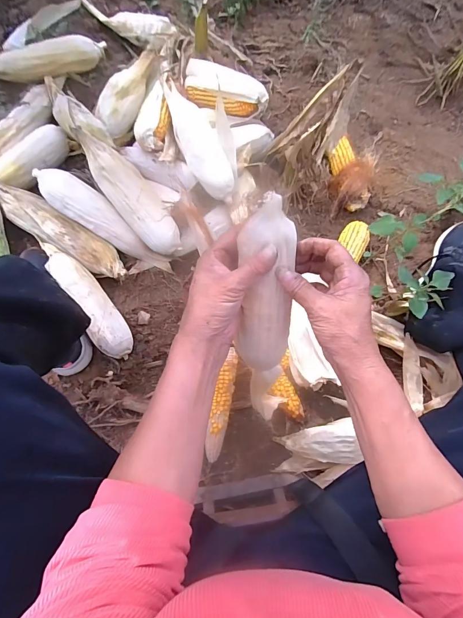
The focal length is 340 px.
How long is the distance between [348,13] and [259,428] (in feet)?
3.526

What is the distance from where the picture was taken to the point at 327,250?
338mm

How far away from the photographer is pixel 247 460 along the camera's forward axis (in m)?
0.641

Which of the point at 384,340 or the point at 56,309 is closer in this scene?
the point at 56,309

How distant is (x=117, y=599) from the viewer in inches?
8.12

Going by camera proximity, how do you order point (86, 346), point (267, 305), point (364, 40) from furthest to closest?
point (364, 40)
point (86, 346)
point (267, 305)

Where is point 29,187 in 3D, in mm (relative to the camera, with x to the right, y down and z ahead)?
(-413, -247, 721)

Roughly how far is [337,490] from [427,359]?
1.133 ft

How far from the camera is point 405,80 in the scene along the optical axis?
0.877 metres

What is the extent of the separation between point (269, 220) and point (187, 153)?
44.5cm

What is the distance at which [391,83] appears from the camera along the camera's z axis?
87.7cm

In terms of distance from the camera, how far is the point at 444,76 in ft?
2.730

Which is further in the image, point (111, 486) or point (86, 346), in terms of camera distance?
point (86, 346)

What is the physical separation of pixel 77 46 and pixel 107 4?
207 millimetres

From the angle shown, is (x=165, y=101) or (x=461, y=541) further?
(x=165, y=101)

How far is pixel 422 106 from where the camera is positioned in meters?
0.859

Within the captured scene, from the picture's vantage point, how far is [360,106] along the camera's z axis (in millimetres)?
844

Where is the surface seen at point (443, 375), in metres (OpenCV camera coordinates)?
(0.383, 0.122, 0.604)

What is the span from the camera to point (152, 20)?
2.699 feet

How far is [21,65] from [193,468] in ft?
2.931

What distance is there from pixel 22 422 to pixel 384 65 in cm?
109.5

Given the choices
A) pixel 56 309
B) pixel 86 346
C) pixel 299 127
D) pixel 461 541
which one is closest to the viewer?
pixel 461 541

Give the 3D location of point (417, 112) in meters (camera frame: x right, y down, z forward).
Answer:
(0.459, -0.483, 0.858)
